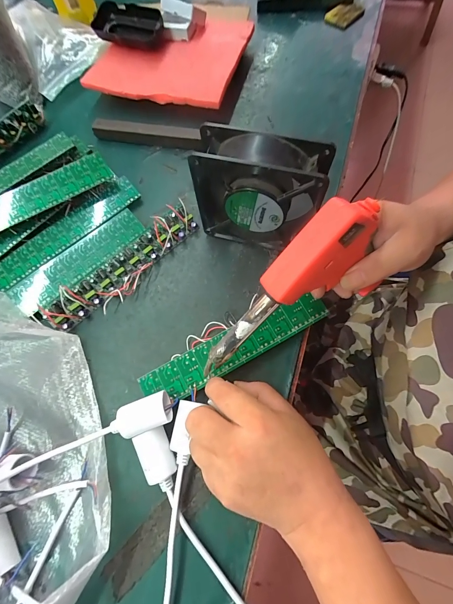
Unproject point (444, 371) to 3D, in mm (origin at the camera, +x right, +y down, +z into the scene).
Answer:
(195, 62, 248)

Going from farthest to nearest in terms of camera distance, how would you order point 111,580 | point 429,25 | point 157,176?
point 429,25 → point 157,176 → point 111,580

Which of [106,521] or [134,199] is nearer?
[106,521]

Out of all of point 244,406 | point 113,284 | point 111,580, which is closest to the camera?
point 244,406

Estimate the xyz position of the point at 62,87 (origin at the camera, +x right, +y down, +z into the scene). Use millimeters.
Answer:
(-247, -323, 418)

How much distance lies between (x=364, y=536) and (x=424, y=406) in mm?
124

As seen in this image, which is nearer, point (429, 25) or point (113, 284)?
point (113, 284)

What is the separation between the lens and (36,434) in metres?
0.28

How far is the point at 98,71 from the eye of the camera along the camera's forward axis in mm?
401

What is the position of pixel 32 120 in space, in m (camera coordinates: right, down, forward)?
(-0.286, -0.267, 0.408)

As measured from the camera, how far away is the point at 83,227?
34.7 cm

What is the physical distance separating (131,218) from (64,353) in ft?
0.57

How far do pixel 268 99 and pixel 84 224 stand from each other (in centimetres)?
31.2

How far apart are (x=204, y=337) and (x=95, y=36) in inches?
19.74

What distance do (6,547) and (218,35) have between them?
0.66 m

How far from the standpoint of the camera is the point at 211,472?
0.694 feet

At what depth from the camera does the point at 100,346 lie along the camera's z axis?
0.31m

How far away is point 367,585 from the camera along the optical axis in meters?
0.18

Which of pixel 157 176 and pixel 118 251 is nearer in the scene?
pixel 118 251

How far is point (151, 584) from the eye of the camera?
0.23 meters

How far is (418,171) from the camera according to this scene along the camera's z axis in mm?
1247

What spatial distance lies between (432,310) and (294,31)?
1.602 feet

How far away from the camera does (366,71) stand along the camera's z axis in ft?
1.32
